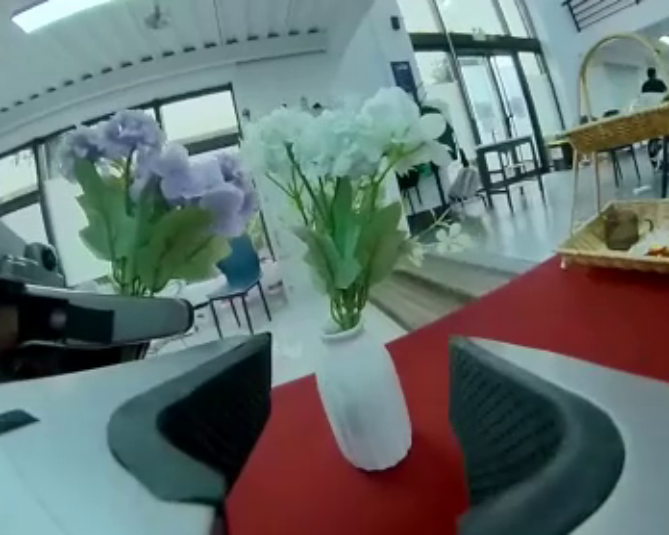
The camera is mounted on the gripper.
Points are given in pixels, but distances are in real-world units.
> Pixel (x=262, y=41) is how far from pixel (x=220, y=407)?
Roughly 3.71 m
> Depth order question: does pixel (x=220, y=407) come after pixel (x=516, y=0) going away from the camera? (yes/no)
No
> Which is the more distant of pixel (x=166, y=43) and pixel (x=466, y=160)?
Pixel (x=466, y=160)
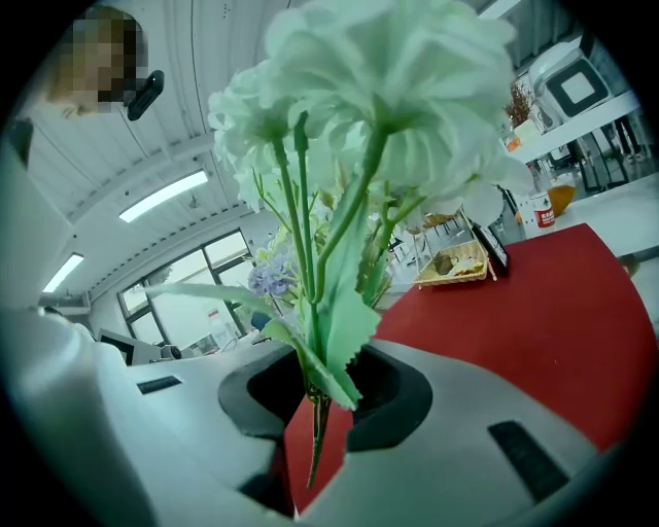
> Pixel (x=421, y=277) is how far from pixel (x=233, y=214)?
Roughly 3.60 m
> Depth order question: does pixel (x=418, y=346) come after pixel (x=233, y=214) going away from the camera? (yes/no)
No
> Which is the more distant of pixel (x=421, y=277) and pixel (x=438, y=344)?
Pixel (x=421, y=277)
